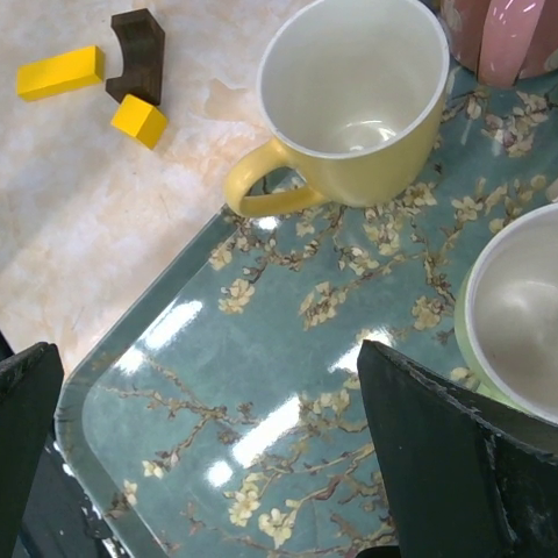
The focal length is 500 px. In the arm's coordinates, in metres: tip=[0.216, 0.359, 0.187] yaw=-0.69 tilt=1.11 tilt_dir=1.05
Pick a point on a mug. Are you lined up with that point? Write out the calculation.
Mug: pixel (353, 69)
Spot straight below the gripper: (302, 371)
Offset right in the image ~ 0.043 m
Offset up in the image ~ 0.150 m
Image right, in the arm's axes = (cos(yaw), sin(yaw)) = (cos(-0.69), sin(-0.69)) = (0.771, -0.637)
Image up, in the arm's axes = (-sin(yaw), cos(yaw)) = (0.637, 0.771)
Move = offset right * image right + offset up * image up = 0.043 * (0.771, -0.637) + 0.150 * (0.637, 0.771) = (0.129, 0.088) m
Goal = tip + move = (0.216, 0.359) + (0.129, 0.088) = (0.345, 0.447) m
Distance to move = sqrt(0.129**2 + 0.088**2) = 0.156 m
Lined up (within 0.02 m)? 0.156 >= 0.02, so no
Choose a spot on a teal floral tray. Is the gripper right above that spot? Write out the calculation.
Teal floral tray: pixel (216, 444)
Spot straight below the gripper: (302, 371)
Offset right in the image ~ -0.056 m
Offset up in the image ~ -0.044 m
Image right, in the arm's axes = (cos(yaw), sin(yaw)) = (cos(-0.69), sin(-0.69)) = (0.771, -0.637)
Image up, in the arm's axes = (-sin(yaw), cos(yaw)) = (0.637, 0.771)
Move = offset right * image right + offset up * image up = -0.056 * (0.771, -0.637) + (-0.044) * (0.637, 0.771) = (-0.071, 0.002) m
Goal = tip + move = (0.216, 0.359) + (-0.071, 0.002) = (0.145, 0.361) m
Distance to move = sqrt((-0.071)**2 + 0.002**2) = 0.071 m
Lined up (within 0.02 m)? 0.071 >= 0.02, so no
